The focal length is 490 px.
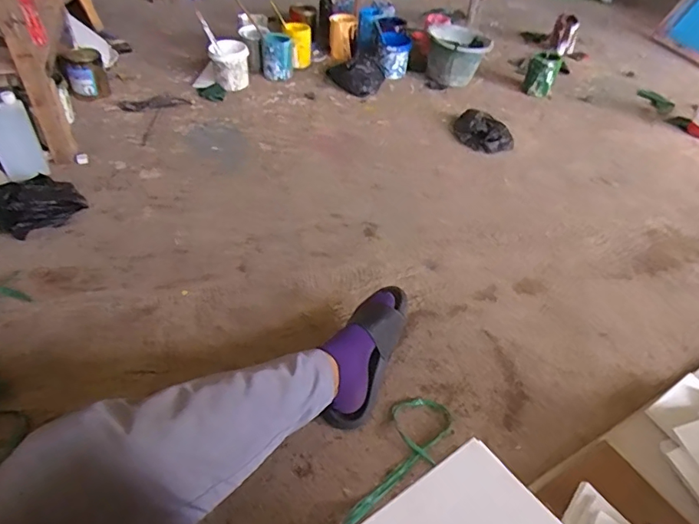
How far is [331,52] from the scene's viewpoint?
1723 mm

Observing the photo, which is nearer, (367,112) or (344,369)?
(344,369)

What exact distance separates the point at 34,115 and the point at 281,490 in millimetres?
1016

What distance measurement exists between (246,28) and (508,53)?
39.38 inches

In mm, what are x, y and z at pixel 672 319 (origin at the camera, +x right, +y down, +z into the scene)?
(684, 121, 1044)

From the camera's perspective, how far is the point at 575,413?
892mm

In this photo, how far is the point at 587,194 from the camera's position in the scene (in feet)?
4.34

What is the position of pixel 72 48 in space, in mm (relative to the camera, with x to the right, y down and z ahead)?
(-782, -603, 1378)

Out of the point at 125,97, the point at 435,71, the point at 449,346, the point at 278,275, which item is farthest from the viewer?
the point at 435,71

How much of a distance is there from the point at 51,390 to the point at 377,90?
4.099 feet

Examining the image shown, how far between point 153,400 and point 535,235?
0.94 meters

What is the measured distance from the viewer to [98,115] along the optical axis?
137.6 centimetres

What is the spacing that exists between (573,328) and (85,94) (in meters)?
1.42

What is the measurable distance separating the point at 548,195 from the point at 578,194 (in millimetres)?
85

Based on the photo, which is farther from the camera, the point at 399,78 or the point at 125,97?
the point at 399,78

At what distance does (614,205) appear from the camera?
1.30 meters

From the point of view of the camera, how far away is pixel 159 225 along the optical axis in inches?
45.58

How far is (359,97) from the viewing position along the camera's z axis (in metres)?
1.60

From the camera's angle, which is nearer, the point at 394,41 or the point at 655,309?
the point at 655,309

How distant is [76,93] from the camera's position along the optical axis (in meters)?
1.38

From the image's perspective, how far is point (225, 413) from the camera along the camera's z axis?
2.164 ft

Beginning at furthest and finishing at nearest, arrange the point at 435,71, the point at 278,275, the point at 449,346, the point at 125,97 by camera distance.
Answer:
the point at 435,71 > the point at 125,97 > the point at 278,275 > the point at 449,346

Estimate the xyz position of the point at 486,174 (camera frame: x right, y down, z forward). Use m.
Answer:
(0.385, -0.247, 1.379)
